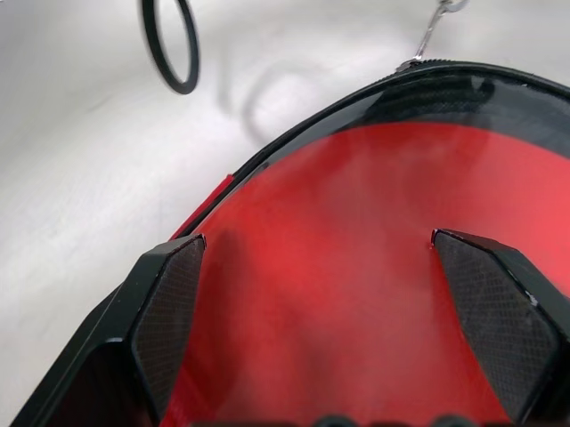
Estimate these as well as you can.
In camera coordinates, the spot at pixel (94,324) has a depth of 2.4 inches.
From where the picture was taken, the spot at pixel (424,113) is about 4.9 inches away.
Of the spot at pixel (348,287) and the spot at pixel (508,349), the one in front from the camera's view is the spot at pixel (508,349).
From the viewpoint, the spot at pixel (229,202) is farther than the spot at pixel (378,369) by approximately 1.0 inches.
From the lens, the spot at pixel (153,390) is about 2.6 inches away.
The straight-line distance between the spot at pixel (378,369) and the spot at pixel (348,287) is 0.9 inches.
